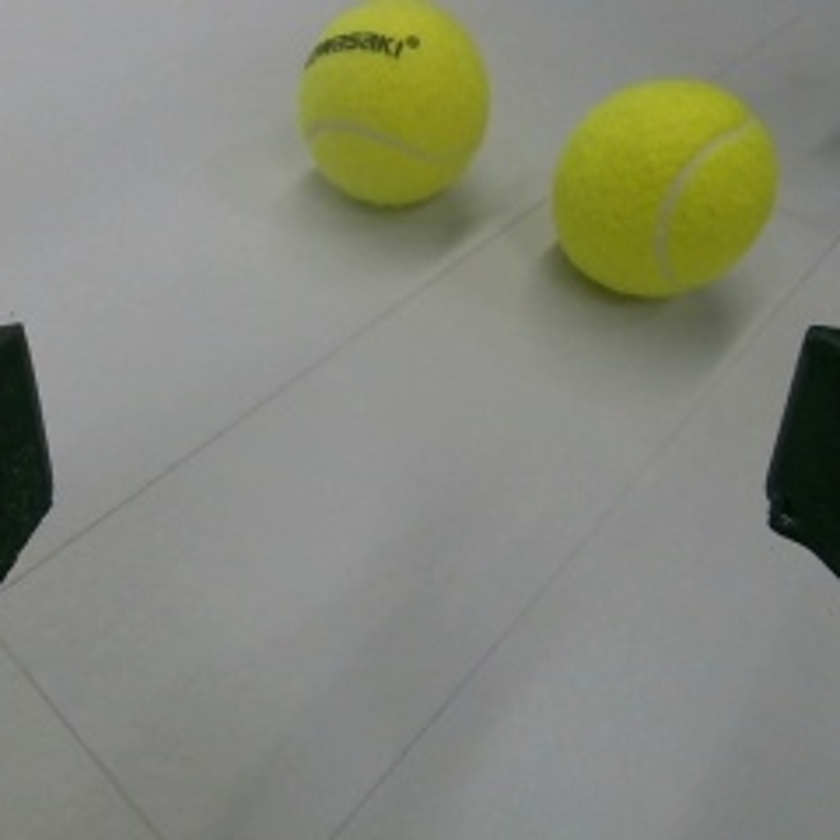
Q1. To grasp the tennis ball at [666, 169], what opening width is needed, in cm?
A1. roughly 6.3 cm

